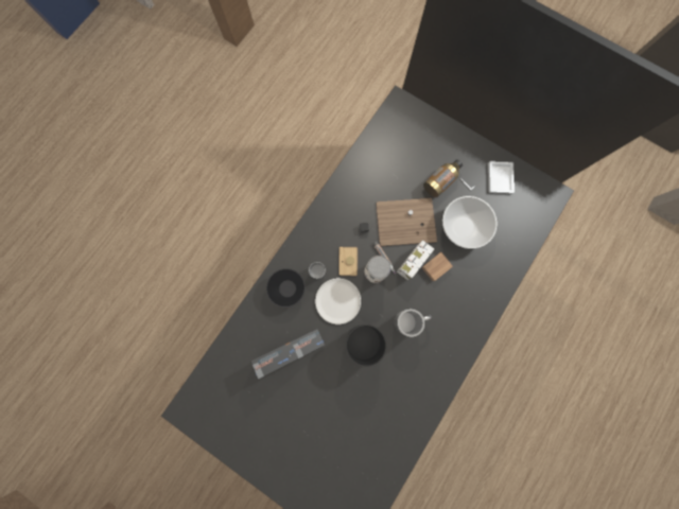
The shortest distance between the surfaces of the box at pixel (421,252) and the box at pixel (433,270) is 1.1cm.
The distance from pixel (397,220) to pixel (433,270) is 19.5cm.
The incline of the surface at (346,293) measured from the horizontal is 1°.
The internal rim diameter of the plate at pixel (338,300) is 13.3cm.
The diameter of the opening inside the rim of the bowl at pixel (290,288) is 11.1cm.
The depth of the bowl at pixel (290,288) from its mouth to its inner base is 3.9cm.
